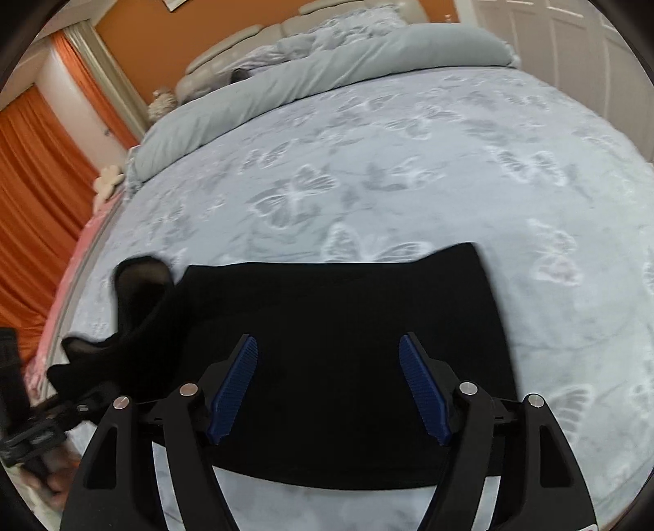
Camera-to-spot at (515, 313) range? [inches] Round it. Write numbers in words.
Six inches.

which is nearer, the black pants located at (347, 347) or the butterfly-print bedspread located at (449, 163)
The black pants.

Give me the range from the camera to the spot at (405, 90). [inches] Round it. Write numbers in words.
Nineteen inches.

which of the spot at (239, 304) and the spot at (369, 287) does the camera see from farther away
The spot at (239, 304).

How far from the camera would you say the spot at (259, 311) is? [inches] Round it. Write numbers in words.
Ten inches.

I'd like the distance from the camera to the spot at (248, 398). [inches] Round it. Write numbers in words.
Eight inches.

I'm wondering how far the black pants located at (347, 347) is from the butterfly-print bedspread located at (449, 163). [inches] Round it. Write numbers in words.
Ten inches.

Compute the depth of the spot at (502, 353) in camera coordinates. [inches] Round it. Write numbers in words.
Six inches.

